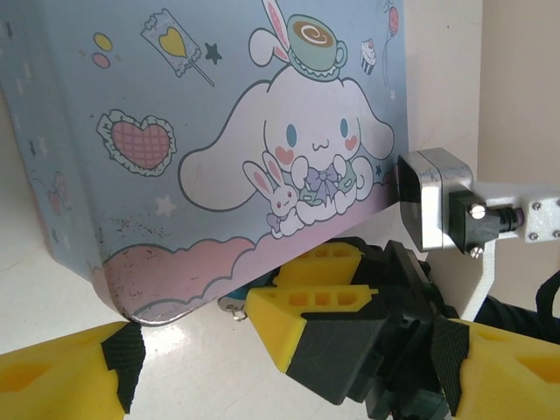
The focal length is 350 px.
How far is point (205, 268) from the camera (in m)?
0.10
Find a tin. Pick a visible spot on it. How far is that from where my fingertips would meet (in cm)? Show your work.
Where the fingertips would meet: at (286, 335), depth ≈ 9.3 cm
Tin: at (131, 201), depth ≈ 8.4 cm
Ahead = object depth - fingertip depth = 8.4 - 9.3 = -0.9 cm
Right of the fingertips ≈ -3.8 cm
Down from the fingertips ≈ -3.6 cm
Straight-line distance = √(ahead² + right² + down²) = √((-0.9)² + (-3.8)² + (-3.6)²) = 5.3 cm
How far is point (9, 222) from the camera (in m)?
0.13
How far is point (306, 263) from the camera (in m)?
0.20
